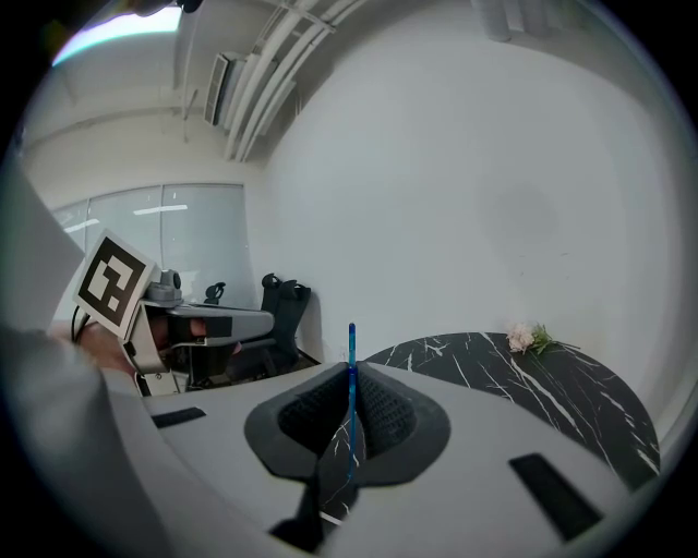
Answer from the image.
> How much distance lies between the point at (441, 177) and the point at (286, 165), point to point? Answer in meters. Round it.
Roughly 1.70 meters
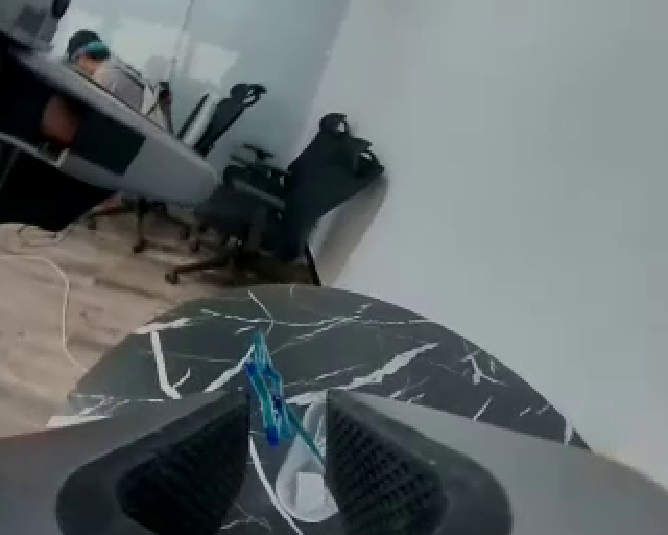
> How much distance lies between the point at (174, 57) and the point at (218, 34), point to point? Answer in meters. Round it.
Roughly 0.40 meters
